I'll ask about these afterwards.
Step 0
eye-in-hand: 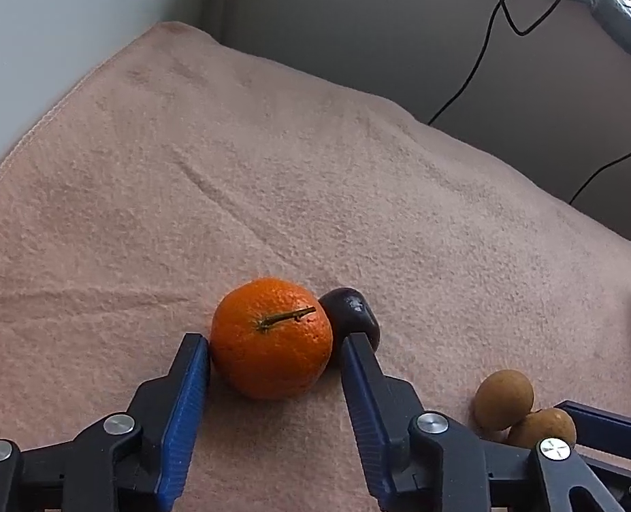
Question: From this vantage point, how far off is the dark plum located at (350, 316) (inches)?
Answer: The depth is 5.2in.

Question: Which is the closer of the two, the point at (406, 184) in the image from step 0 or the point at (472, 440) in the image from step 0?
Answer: Looks like the point at (472, 440) in the image from step 0.

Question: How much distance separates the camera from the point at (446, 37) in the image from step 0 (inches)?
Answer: It's about 14.0in away.

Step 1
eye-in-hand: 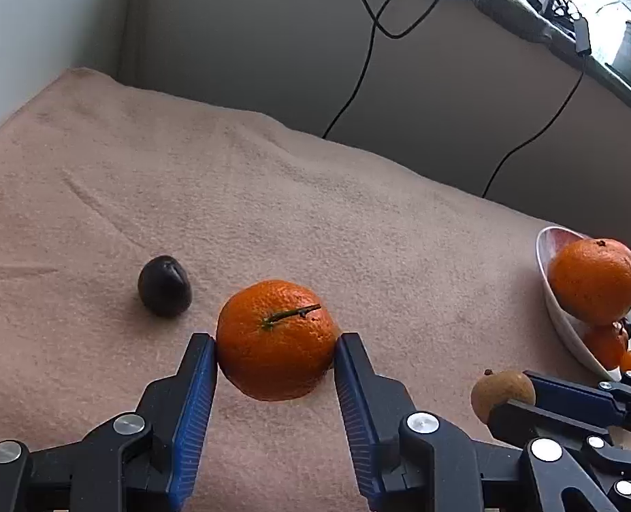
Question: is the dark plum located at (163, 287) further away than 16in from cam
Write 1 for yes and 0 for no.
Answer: 0

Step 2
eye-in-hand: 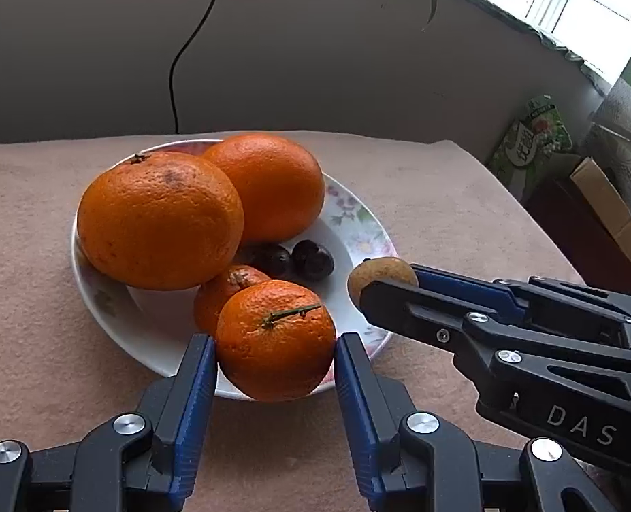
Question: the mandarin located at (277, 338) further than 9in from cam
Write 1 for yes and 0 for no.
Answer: 0

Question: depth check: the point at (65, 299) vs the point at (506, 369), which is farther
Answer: The point at (65, 299) is further away.

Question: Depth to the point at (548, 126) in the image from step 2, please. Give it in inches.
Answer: 28.2in from the camera.

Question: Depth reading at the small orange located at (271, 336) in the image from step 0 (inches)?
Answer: 4.3in, roughly.

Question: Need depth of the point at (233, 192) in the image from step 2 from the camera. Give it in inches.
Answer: 6.8in, roughly.

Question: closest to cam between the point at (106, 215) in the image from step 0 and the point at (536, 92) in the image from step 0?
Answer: That would be the point at (106, 215) in the image from step 0.

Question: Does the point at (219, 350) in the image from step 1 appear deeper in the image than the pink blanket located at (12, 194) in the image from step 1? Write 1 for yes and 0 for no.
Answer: 0

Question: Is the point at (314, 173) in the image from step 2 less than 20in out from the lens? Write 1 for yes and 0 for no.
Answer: 1

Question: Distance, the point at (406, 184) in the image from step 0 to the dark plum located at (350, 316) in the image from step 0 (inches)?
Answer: I get 4.6in.

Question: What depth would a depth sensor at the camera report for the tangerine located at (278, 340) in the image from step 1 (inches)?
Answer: Around 4.3in.

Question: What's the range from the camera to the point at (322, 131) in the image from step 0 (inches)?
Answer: I'd estimate 9.0in.

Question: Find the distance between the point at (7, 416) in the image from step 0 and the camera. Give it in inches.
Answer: It's roughly 3.3in from the lens.

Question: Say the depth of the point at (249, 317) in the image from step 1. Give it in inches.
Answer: I'd estimate 4.4in.

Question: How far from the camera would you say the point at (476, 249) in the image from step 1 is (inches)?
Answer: It's about 12.4in away.

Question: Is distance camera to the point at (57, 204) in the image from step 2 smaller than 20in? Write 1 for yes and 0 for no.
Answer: 1

